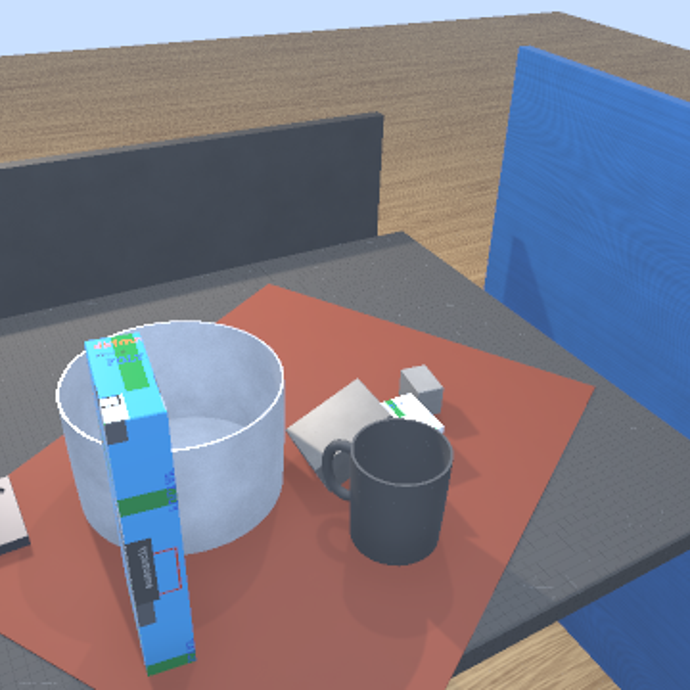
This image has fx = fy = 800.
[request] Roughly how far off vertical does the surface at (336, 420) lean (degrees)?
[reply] 65°.
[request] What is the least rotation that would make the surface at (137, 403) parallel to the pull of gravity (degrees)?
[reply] 90°.
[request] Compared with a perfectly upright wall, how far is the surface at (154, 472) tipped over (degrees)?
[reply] 0°.
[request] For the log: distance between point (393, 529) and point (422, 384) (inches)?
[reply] 9 inches.
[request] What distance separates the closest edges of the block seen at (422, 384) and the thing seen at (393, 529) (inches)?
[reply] 5 inches.
